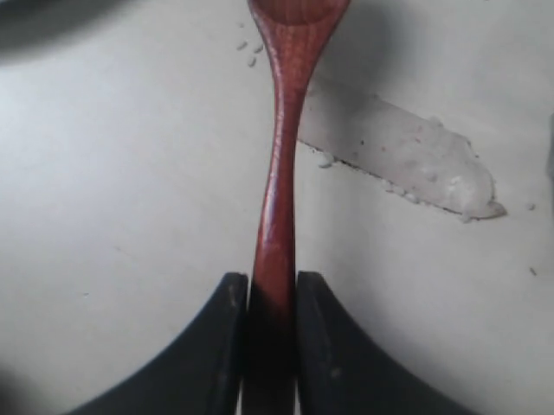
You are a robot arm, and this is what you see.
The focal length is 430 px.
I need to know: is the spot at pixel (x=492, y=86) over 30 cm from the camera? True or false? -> false
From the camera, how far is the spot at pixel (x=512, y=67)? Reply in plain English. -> The distance between the lens and the spot at pixel (x=512, y=67) is 16.4 cm.
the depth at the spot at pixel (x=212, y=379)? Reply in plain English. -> The spot at pixel (x=212, y=379) appears at a camera distance of 6.8 cm.
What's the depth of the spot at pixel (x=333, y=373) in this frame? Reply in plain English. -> The distance between the lens and the spot at pixel (x=333, y=373) is 7.1 cm.
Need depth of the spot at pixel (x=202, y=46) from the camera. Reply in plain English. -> Looking through the camera, the spot at pixel (x=202, y=46) is about 17.2 cm away.
